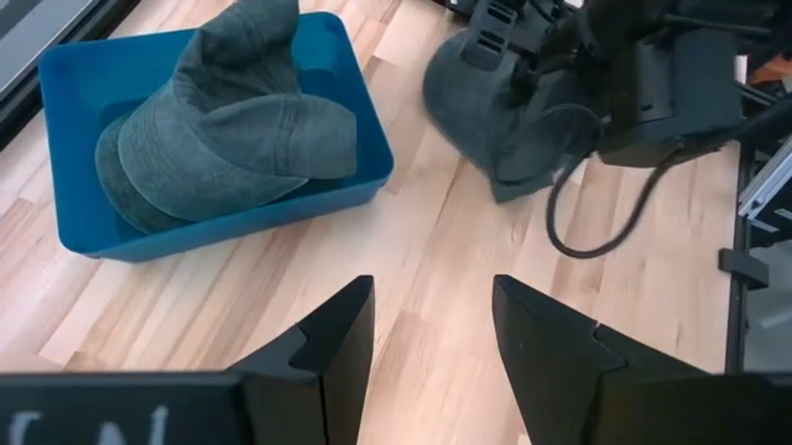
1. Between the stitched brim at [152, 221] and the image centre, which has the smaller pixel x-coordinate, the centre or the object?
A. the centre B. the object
B
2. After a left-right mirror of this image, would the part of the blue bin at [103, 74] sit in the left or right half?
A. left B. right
B
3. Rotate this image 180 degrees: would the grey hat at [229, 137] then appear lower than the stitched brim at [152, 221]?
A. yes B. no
A
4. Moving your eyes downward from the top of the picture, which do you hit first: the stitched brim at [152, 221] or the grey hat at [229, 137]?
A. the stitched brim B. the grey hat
B
